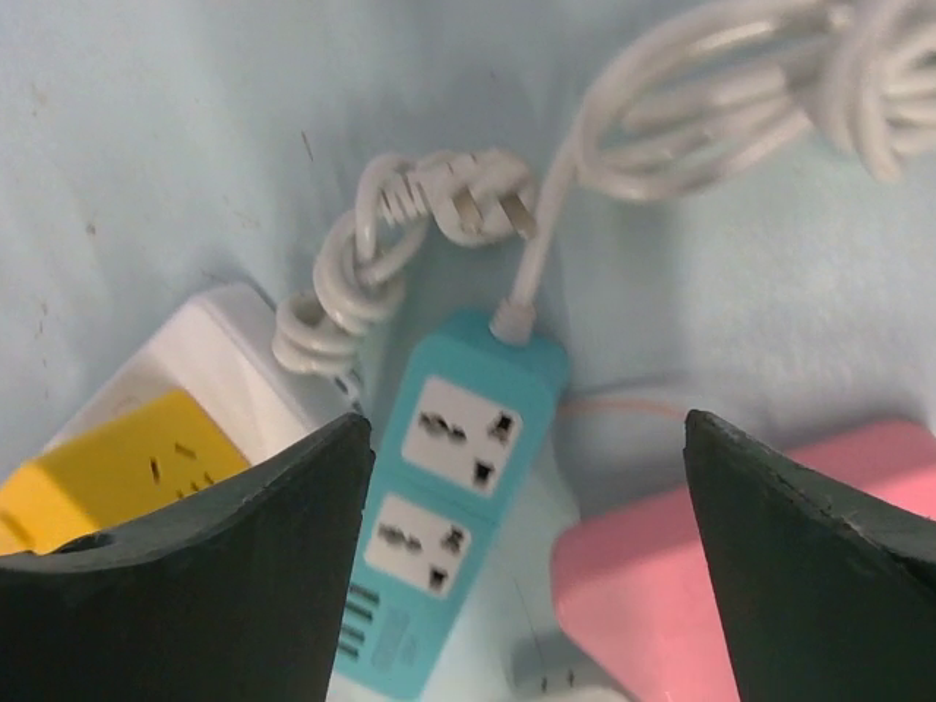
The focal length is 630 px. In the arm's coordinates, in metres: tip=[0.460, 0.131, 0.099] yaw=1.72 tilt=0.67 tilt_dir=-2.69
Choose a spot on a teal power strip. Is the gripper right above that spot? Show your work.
Teal power strip: at (483, 386)
Where the gripper would land: (577, 347)
Gap right in the image ≈ -0.024 m
Gap up in the image ≈ -0.005 m
Image right, in the arm's axes = (cos(yaw), sin(yaw)) = (cos(1.72), sin(1.72)) = (-0.149, 0.989)
Image up, in the arm's axes = (-sin(yaw), cos(yaw)) = (-0.989, -0.149)
Move = gap right × image right + gap up × image up = -0.024 × (-0.149, 0.989) + (-0.005) × (-0.989, -0.149) = (0.009, -0.023) m
Goal = tip + move = (0.460, 0.131) + (0.009, -0.023) = (0.469, 0.108) m
Distance to move = √(0.009² + (-0.023)²) = 0.025 m
Lined up (within 0.02 m)? 0.025 ≥ 0.02, so no
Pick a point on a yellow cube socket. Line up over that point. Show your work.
Yellow cube socket: at (155, 454)
Where the gripper would land: (577, 347)
Gap right in the image ≈ -0.138 m
Gap up in the image ≈ -0.034 m
Image right, in the arm's axes = (cos(yaw), sin(yaw)) = (cos(1.72), sin(1.72)) = (-0.149, 0.989)
Image up, in the arm's axes = (-sin(yaw), cos(yaw)) = (-0.989, -0.149)
Move = gap right × image right + gap up × image up = -0.138 × (-0.149, 0.989) + (-0.034) × (-0.989, -0.149) = (0.054, -0.131) m
Goal = tip + move = (0.460, 0.131) + (0.054, -0.131) = (0.514, 0.000) m
Distance to move = √(0.054² + (-0.131)²) = 0.142 m
Already lined up (within 0.02 m)? 0.142 ≥ 0.02, so no
